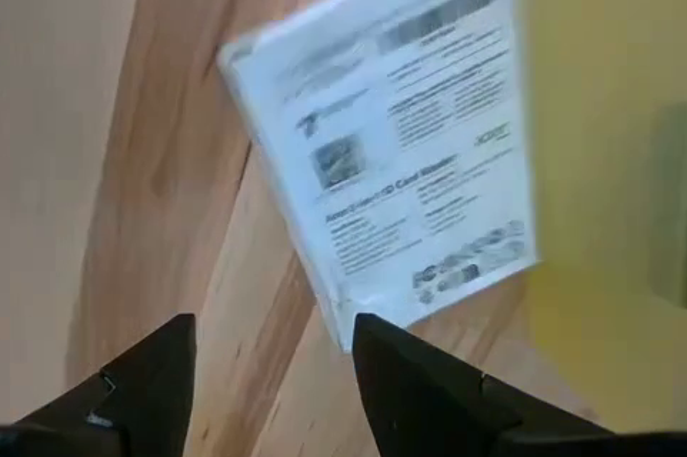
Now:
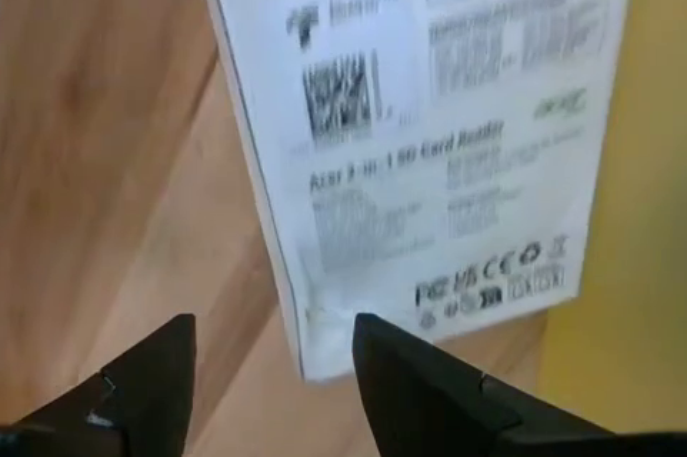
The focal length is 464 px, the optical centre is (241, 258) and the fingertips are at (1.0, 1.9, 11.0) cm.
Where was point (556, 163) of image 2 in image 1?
[498, 172]
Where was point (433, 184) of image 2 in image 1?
[411, 204]
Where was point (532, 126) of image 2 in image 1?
[474, 153]
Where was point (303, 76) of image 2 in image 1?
[312, 154]
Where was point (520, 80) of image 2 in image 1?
[458, 127]
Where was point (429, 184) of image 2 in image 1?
[408, 204]
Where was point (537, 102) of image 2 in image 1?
[474, 138]
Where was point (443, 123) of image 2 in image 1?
[410, 164]
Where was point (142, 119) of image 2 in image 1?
[206, 192]
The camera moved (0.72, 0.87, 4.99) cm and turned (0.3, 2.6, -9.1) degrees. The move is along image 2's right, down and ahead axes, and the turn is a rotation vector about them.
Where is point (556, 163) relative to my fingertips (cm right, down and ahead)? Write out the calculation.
Same point in image 1: (498, 172)
Lens distortion: small
Corrected for the turn = (498, 172) rotated by (-0.3, -2.6, 9.1) degrees = (481, 216)
Parallax in x = 481 - 556 = -75 px
Pixels from centre = 481 - 241 = 240 px
Depth = (focal length · move right - pixels from centre · move ahead) / parallax = (464 · 0.72 - 240 · 4.99) / (-75) = (334.08 - 1197.6) / (-75) = -863.52 / (-75) = 11.5 cm
Right of the camera = (x - centre x) · depth / focal length = (556 - 241) · 11.5 / 464 = 7.8 cm
Down from the camera = (y - centre y) · depth / focal length = (163 - 258) · 11.5 / 464 = -2.4 cm
From the fingertips = (right, down, depth) - fingertips = (7.8, -2.4, 11.5) - (1.0, 1.9, 11.0) = (6.8, -4.3, 0.5) cm
Between the fingers? no
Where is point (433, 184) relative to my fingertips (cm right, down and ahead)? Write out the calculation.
Same point in image 1: (411, 204)
Lens distortion: small
Corrected for the turn = (411, 204) rotated by (-0.3, -2.6, 9.1) degrees = (394, 233)
Parallax in y = 233 - 184 = 49 px
Pixels from centre = 233 - 258 = -25 px
Depth = (focal length · move down - pixels from centre · move ahead) / parallax = (464 · 0.87 - (-25) · 4.99) / 49 = (403.68 - (-124.75)) / 49 = 528.43 / 49 = 10.8 cm
Right of the camera = (x - centre x) · depth / focal length = (433 - 241) · 10.8 / 464 = 4.5 cm
Down from the camera = (y - centre y) · depth / focal length = (184 - 258) · 10.8 / 464 = -1.7 cm
From the fingertips = (right, down, depth) - fingertips = (4.5, -1.7, 10.8) - (1.0, 1.9, 11.0) = (3.5, -3.6, -0.2) cm
Between the fingers? no
